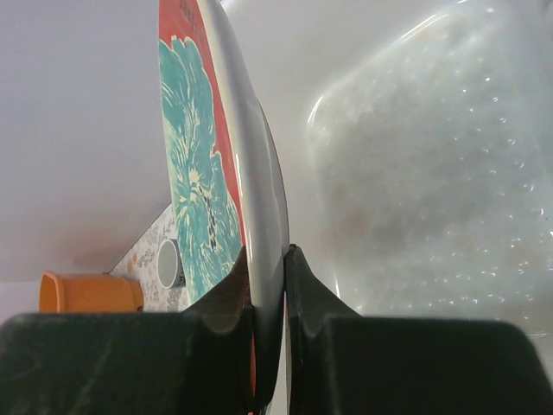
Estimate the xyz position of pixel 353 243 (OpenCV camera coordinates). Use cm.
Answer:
(7.7, 3.2, 33.9)

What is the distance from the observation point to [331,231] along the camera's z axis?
36.2 cm

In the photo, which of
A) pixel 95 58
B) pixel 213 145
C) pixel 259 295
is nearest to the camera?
pixel 259 295

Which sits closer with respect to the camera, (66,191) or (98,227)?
(66,191)

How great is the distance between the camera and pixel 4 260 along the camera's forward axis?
74.5 centimetres

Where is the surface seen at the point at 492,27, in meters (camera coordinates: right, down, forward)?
(0.163, -0.139, 0.253)

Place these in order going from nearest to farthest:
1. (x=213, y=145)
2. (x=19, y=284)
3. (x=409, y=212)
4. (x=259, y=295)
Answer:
(x=259, y=295), (x=213, y=145), (x=409, y=212), (x=19, y=284)

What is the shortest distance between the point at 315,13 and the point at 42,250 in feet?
2.51

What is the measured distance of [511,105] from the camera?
0.24m

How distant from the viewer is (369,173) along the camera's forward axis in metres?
0.33

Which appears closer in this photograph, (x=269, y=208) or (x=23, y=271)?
(x=269, y=208)

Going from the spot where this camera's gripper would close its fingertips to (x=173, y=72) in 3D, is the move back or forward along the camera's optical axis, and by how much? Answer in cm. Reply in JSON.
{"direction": "forward", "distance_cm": 5.9}

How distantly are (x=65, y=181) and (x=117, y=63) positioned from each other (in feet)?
0.87

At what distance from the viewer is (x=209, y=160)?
0.656 ft

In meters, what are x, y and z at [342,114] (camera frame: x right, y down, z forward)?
(0.070, -0.103, 0.362)

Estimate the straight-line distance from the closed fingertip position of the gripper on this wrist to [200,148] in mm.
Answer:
97

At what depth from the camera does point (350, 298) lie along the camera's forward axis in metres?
0.34

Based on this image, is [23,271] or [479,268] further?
[23,271]

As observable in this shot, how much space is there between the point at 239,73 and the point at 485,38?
254mm

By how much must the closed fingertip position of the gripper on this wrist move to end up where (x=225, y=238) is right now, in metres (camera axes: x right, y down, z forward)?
(-0.027, -0.004, 0.043)

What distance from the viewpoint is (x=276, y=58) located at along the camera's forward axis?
0.33 m

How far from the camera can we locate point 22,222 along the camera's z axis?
24.23 inches

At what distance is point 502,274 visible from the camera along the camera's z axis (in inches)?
9.55

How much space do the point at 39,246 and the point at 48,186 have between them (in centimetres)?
26.5

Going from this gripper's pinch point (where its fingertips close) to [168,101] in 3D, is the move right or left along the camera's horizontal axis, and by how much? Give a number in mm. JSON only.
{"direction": "left", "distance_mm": 74}

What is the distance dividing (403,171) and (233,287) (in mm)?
250

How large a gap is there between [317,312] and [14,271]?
0.99 metres
